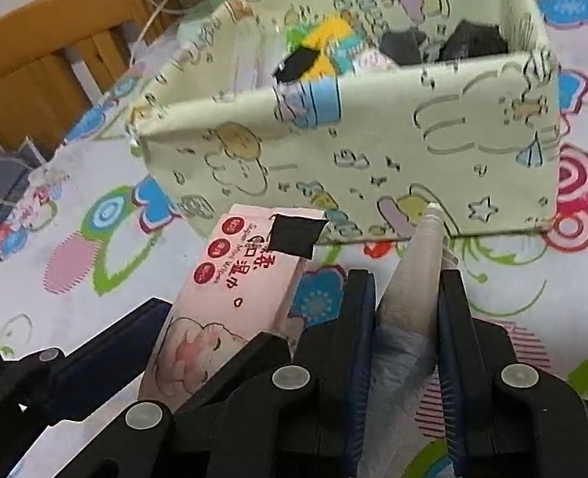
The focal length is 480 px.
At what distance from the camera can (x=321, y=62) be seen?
0.228m

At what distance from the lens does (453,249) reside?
0.221m

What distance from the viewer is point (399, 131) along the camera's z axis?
0.575ft

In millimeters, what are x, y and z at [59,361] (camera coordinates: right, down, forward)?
(-72, 38, 129)

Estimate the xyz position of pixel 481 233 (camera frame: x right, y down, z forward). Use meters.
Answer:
(0.091, -0.001, 0.219)

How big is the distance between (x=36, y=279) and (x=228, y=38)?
0.230 meters

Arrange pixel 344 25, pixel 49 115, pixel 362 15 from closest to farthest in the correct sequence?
pixel 344 25, pixel 362 15, pixel 49 115

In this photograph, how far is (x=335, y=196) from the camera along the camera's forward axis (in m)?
0.215

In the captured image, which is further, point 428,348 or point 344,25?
point 344,25

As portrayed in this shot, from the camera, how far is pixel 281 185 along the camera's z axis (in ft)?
0.716

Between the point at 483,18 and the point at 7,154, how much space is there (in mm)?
1041

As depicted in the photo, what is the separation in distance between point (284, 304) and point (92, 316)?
0.613ft

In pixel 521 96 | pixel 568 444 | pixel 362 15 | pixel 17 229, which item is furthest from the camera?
pixel 17 229

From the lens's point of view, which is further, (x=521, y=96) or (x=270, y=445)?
(x=521, y=96)

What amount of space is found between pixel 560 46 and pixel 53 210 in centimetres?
44.7

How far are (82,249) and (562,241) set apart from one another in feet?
1.036

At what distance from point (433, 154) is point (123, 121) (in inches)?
14.66

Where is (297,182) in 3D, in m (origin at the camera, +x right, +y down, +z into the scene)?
(0.001, -0.025, 0.214)

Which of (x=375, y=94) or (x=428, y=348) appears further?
(x=375, y=94)

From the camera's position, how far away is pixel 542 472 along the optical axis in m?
0.055

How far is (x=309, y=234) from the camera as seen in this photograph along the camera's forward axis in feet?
0.523

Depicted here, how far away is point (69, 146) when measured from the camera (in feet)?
1.544

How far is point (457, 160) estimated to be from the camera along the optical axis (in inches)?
7.08
